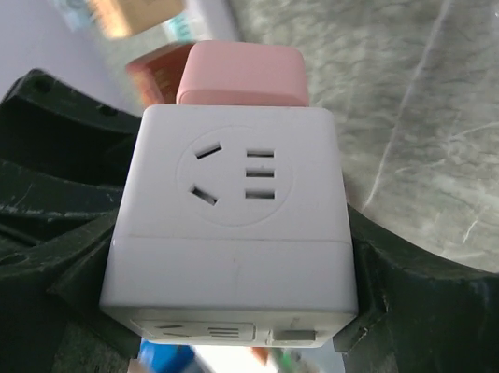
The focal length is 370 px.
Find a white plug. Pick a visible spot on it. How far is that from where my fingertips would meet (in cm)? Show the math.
Where the fingertips would meet: pixel (239, 193), depth ~ 14.9 cm
White plug: pixel (232, 254), depth ~ 8.4 cm
Ahead = object depth - fingertip depth = 8.4 - 14.9 = -6.5 cm
Right of the fingertips ~ 0.1 cm
Down from the fingertips ~ 0.6 cm
Distance = sqrt(ahead**2 + right**2 + down**2) = sqrt((-6.5)**2 + 0.1**2 + 0.6**2) = 6.5 cm
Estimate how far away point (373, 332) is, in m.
0.08
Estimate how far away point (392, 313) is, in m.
0.07
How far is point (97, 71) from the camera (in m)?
0.78
